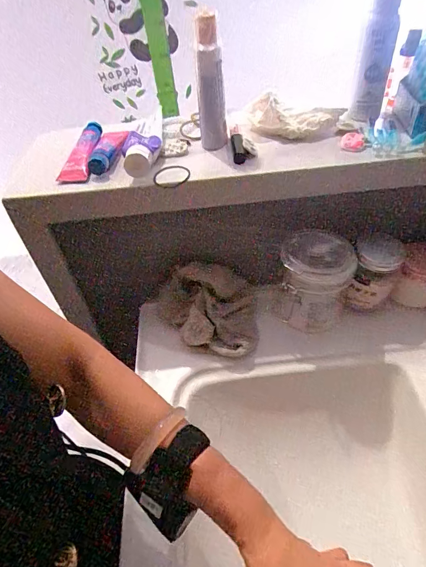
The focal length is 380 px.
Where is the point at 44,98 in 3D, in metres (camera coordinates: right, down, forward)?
(-0.677, -0.745, 1.509)

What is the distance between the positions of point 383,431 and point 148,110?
144.8cm

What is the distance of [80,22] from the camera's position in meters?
1.400

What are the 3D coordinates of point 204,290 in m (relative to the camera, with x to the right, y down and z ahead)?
(-0.011, 0.010, 0.523)

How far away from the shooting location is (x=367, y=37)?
461 mm

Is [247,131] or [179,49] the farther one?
[179,49]

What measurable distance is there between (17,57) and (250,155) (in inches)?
58.20

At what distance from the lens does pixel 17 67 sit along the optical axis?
4.807ft

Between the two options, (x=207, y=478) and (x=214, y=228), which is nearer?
(x=207, y=478)

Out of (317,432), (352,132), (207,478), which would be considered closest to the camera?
(207,478)

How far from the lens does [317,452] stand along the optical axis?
20.63 inches

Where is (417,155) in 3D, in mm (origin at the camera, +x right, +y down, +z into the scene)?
(237, -149, 434)

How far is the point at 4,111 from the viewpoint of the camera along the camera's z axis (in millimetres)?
1486

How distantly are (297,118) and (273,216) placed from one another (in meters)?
0.126

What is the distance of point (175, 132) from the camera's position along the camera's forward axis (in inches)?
20.25

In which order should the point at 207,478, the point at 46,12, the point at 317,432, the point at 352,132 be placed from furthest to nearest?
1. the point at 46,12
2. the point at 317,432
3. the point at 352,132
4. the point at 207,478

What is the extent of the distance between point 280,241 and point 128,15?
131.1 centimetres

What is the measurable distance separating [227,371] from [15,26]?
1.602 m

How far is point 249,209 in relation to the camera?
0.463 meters

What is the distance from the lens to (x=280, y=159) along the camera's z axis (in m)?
0.440

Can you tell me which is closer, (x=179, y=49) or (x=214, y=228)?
(x=214, y=228)

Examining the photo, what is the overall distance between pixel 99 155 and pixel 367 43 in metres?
0.360

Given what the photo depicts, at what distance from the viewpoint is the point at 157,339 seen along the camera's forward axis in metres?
0.550
